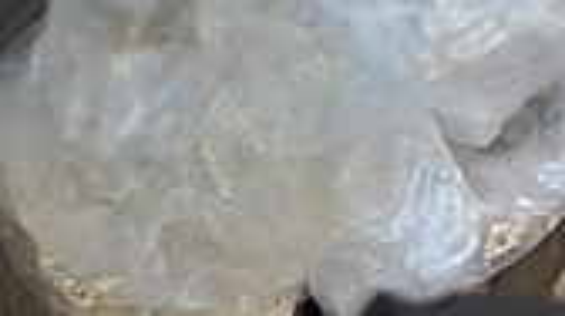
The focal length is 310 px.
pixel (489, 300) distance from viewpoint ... 72 millimetres
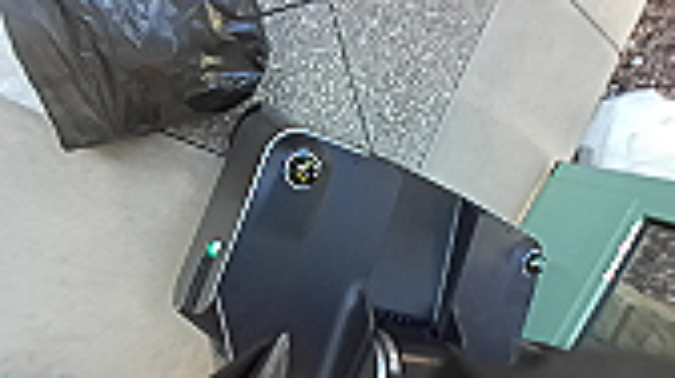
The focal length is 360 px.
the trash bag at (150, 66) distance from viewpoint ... 486 millimetres
